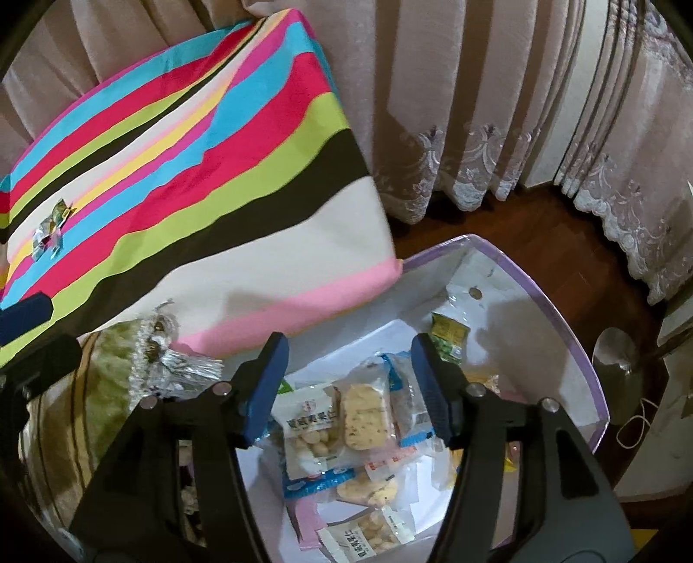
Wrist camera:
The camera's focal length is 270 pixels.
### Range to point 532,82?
0.493 m

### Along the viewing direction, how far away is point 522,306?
0.206 m

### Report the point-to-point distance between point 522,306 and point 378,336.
0.155 m

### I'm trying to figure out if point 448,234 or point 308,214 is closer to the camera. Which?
point 308,214

